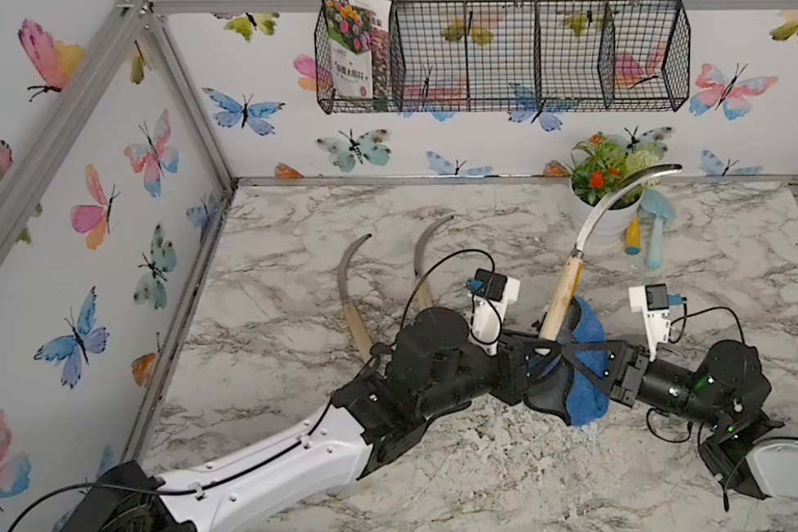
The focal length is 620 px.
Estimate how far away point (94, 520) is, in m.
0.432
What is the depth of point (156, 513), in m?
0.448
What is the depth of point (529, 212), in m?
1.187
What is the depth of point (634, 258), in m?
1.111
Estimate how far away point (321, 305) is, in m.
1.053
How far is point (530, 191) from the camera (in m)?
1.216
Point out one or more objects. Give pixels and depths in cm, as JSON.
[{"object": "seed packet in basket", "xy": [357, 21], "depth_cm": 89.2}]
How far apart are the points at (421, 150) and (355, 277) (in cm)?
30.1
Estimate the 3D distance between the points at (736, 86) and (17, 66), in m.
1.091
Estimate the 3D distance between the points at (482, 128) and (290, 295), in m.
0.471
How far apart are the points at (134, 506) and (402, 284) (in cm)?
63.3
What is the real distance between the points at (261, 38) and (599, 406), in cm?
79.6
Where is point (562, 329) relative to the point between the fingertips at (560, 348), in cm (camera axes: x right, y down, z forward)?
0.2, -2.5, -0.9
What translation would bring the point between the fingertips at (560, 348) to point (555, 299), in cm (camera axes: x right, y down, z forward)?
-0.6, -6.0, 0.1
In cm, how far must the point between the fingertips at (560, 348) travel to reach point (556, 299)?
6.1
